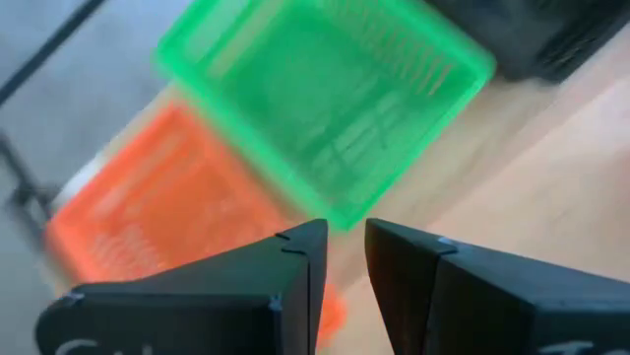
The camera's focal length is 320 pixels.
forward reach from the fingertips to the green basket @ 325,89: 138 millimeters
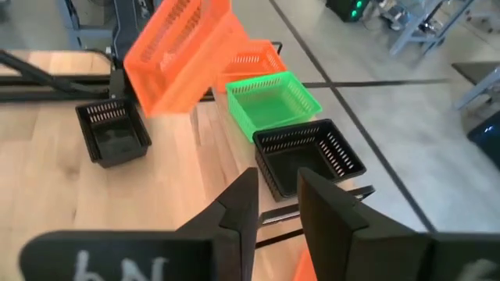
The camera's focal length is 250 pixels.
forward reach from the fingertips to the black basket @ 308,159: 322 millimeters
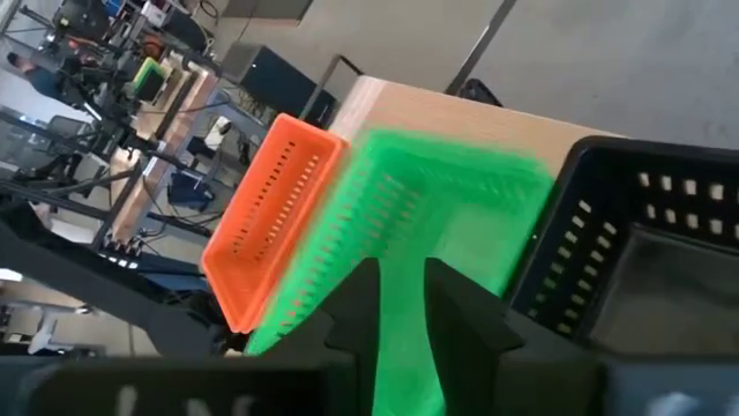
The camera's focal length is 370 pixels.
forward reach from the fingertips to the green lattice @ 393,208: 156 millimeters
